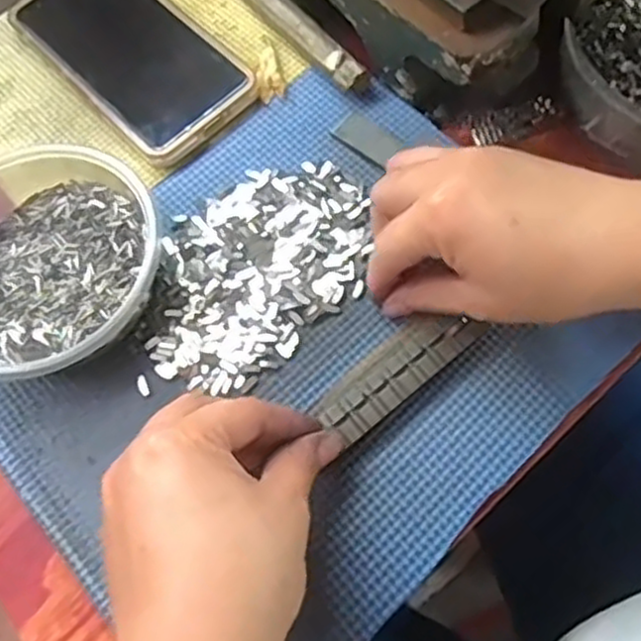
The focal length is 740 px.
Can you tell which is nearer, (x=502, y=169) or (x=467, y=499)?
(x=502, y=169)

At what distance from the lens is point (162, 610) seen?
9.31 inches

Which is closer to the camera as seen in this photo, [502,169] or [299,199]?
[502,169]

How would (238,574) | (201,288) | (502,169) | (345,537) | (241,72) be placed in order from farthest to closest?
(241,72) > (201,288) > (345,537) > (502,169) > (238,574)

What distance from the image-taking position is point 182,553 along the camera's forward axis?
9.55 inches

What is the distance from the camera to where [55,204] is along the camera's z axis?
37.3 centimetres

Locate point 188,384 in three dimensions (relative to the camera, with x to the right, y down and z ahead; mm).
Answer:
(-61, 30, 354)

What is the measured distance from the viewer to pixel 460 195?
0.282 metres

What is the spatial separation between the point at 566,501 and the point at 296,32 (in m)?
0.325

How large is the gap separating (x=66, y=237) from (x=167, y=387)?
0.089 m

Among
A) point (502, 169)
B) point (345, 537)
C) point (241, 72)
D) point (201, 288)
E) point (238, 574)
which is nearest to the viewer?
point (238, 574)

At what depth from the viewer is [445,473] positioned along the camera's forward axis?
341mm

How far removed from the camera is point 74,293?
1.159ft

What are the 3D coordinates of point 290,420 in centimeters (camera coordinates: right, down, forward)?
(-1.2, 4.0, 30.7)

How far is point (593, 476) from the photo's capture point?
463mm

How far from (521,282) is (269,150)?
175mm

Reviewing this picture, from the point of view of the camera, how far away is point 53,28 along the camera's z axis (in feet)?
1.440

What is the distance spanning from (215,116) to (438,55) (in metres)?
0.128

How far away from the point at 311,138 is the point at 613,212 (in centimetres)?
18.2

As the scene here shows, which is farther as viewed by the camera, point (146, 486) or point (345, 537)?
point (345, 537)

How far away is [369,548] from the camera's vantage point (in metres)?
0.326

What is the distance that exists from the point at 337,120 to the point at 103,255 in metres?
0.145

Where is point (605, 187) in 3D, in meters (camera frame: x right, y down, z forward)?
(0.111, -0.051, 0.281)
